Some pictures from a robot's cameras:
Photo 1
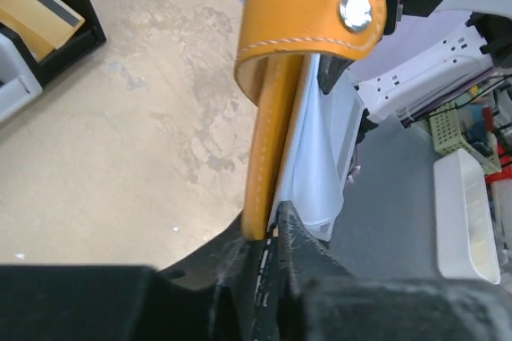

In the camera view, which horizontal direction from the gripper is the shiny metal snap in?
Right
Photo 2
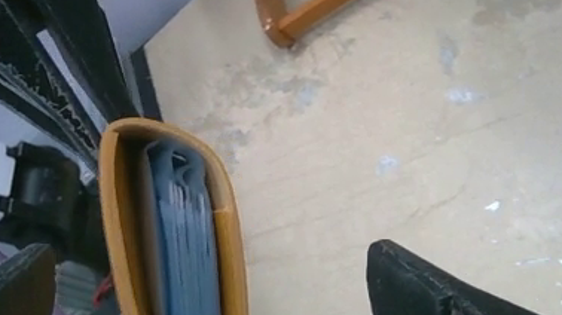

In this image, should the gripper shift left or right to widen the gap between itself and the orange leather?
Right
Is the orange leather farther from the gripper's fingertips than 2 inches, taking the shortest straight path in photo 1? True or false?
True
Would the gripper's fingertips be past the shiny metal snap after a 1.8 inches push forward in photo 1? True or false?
True
